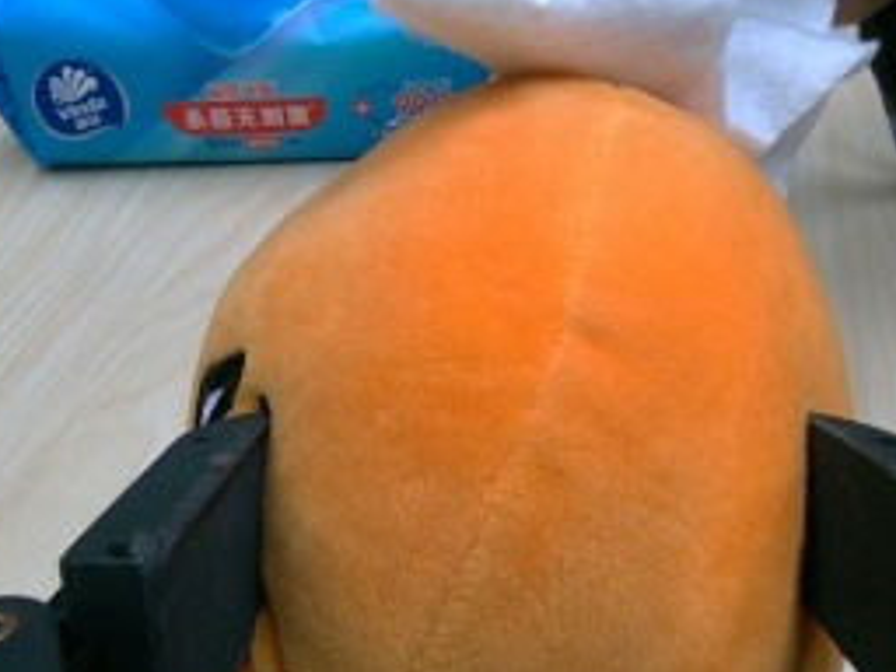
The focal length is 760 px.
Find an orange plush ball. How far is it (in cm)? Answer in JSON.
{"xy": [530, 330], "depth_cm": 7.8}
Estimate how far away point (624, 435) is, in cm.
7.6
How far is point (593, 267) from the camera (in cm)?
8.1
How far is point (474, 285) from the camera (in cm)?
8.1
